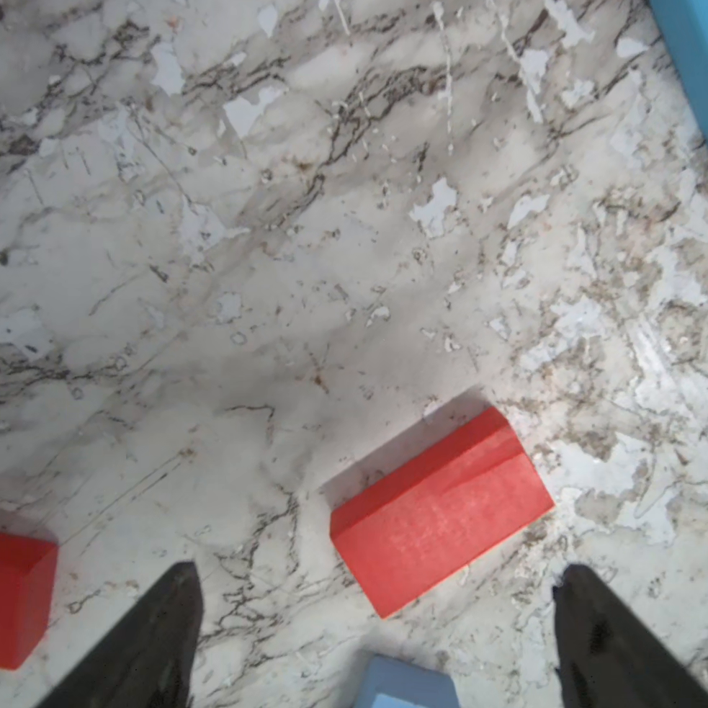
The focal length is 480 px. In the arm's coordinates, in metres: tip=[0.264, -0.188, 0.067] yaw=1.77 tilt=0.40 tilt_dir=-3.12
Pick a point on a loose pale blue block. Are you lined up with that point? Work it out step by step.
Loose pale blue block: pixel (402, 702)
Spot straight below the gripper: (360, 463)
Offset right in the image: about 0.012 m
Offset up in the image: about -0.064 m
Image right, in the arm's axes = (cos(yaw), sin(yaw)) = (cos(1.77), sin(1.77)) = (-0.198, 0.980)
Image up, in the arm's axes = (-sin(yaw), cos(yaw)) = (-0.980, -0.198)
Move = offset right * image right + offset up * image up = 0.012 * (-0.198, 0.980) + (-0.064) * (-0.980, -0.198) = (0.060, 0.024) m
New position = tip + move = (0.264, -0.188) + (0.060, 0.024) = (0.324, -0.164) m
Length of the move = sqrt(0.060^2 + 0.024^2) = 0.065 m
Lined up (within 0.02 m)? 0.065 >= 0.02, so no
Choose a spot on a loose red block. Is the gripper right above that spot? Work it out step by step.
Loose red block: pixel (441, 511)
Spot straight below the gripper: (360, 463)
Offset right in the image: about 0.022 m
Offset up in the image: about -0.008 m
Image right, in the arm's axes = (cos(yaw), sin(yaw)) = (cos(1.77), sin(1.77)) = (-0.198, 0.980)
Image up, in the arm's axes = (-sin(yaw), cos(yaw)) = (-0.980, -0.198)
Move = offset right * image right + offset up * image up = 0.022 * (-0.198, 0.980) + (-0.008) * (-0.980, -0.198) = (0.003, 0.023) m
New position = tip + move = (0.264, -0.188) + (0.003, 0.023) = (0.267, -0.165) m
Length of the move = sqrt(0.003^2 + 0.023^2) = 0.023 m
Lined up (within 0.02 m)? 0.023 >= 0.02, so no
